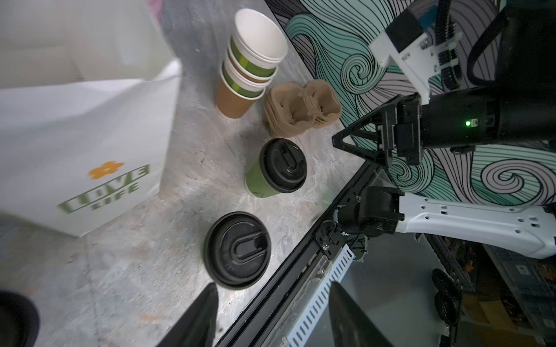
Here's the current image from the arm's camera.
Input: Looking at the picture, what's the actual width of the black round plastic sip lid located at (236, 254)?
a) 33.2 centimetres
b) 4.0 centimetres
c) 8.1 centimetres
d) 16.4 centimetres
Output: c) 8.1 centimetres
Input: Depth reading at the black round plastic sip lid located at (236, 254)?
a) 12.4 centimetres
b) 23.2 centimetres
c) 43.6 centimetres
Output: b) 23.2 centimetres
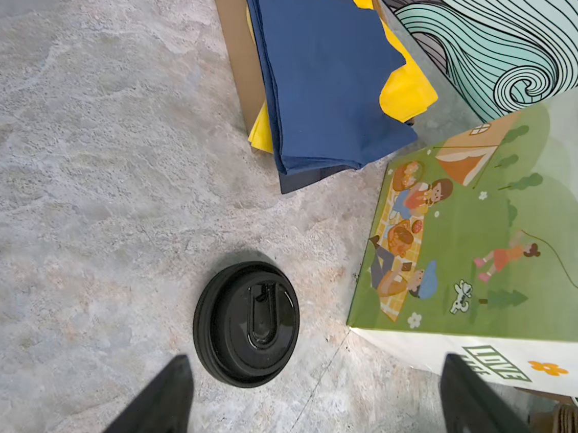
Input: Depth reading at the black round plastic sip lid?
a) 53.3 centimetres
b) 6.6 centimetres
c) 13.2 centimetres
d) 26.5 centimetres
Output: d) 26.5 centimetres
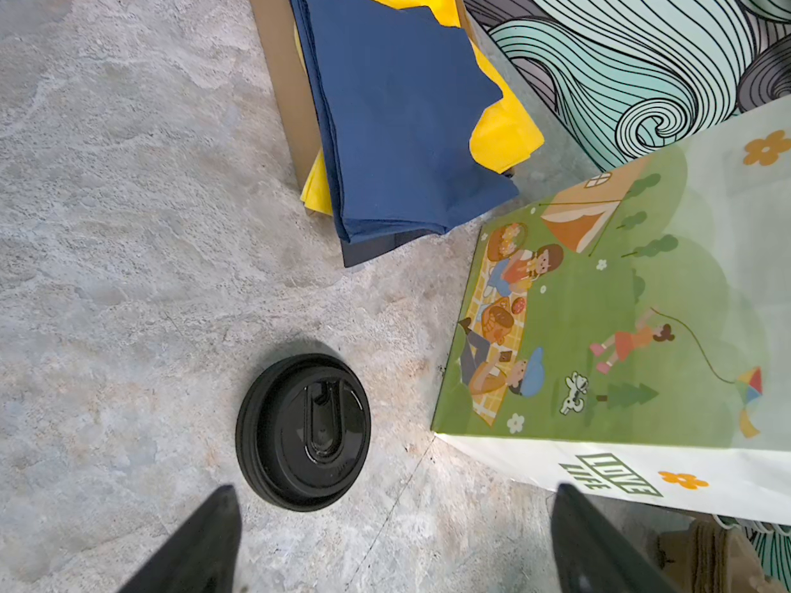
Input: Depth reading at the black round plastic sip lid?
a) 26.3 centimetres
b) 16.8 centimetres
c) 41.1 centimetres
Output: a) 26.3 centimetres
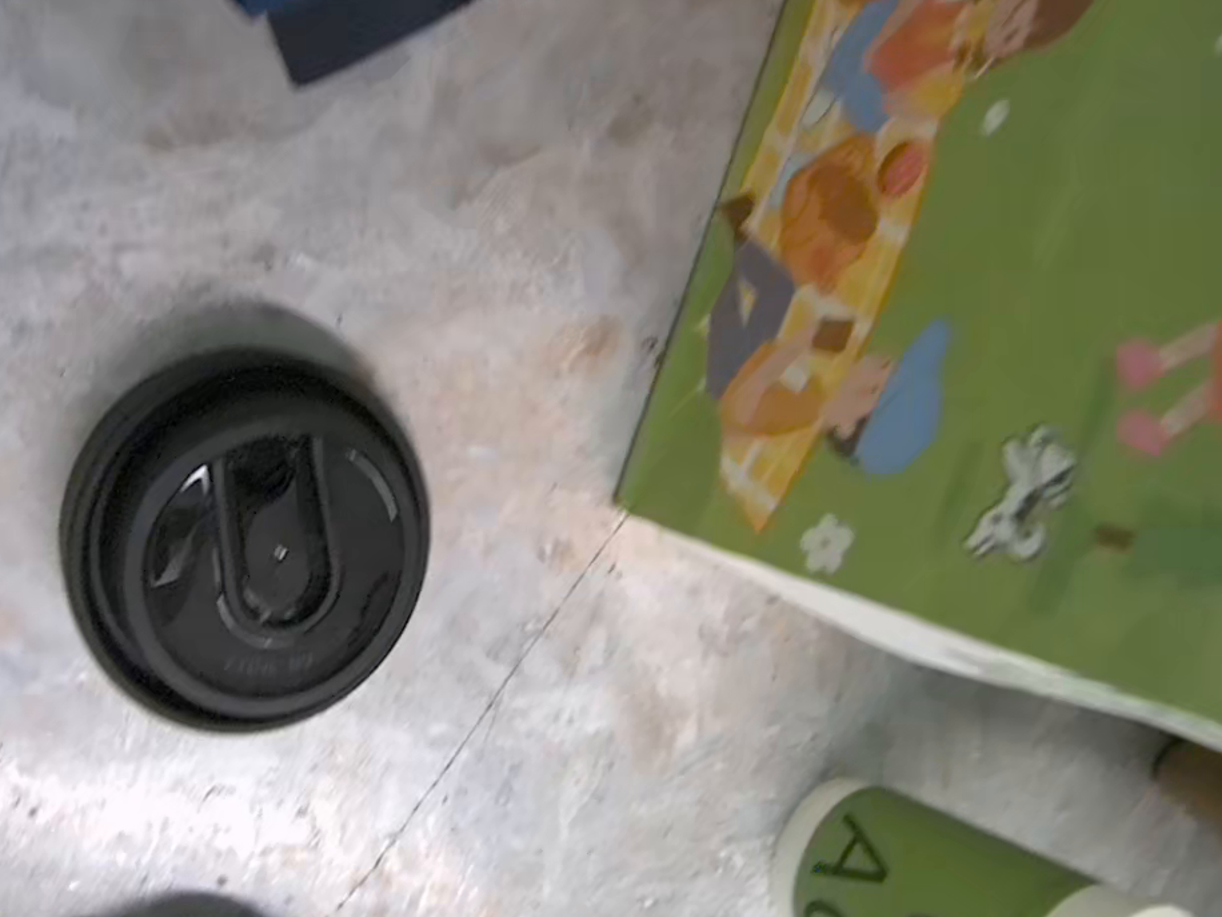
Input: Depth reading at the olive-green cup?
a) 61.8 centimetres
b) 30.4 centimetres
Output: b) 30.4 centimetres
